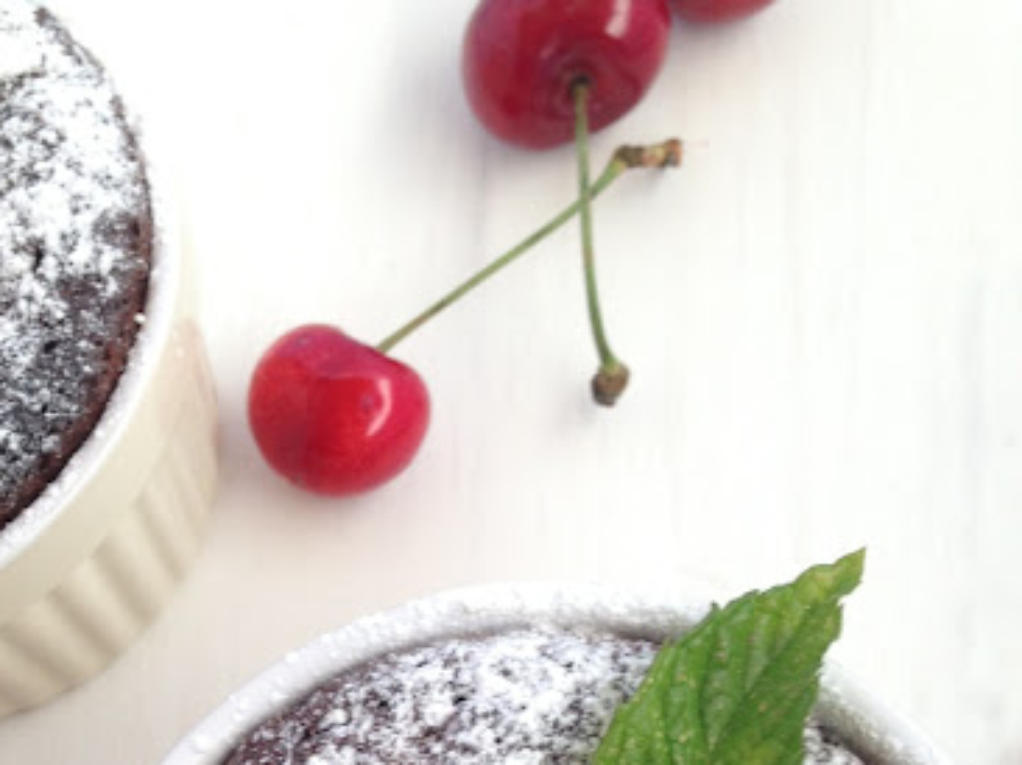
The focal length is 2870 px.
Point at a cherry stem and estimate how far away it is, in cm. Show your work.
Location: (607, 358)
Opposite edges: (576, 82), (610, 406)
Apparent size = sqrt((610 - 576)**2 + (406 - 82)**2) = 326 px
Real size ~ 3.8 cm
Depth = focal length * real size / apparent size = 2870 * 3.8 / 326 = 33.5 cm
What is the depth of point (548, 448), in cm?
34.2
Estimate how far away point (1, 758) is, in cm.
34.2
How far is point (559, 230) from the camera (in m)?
0.349
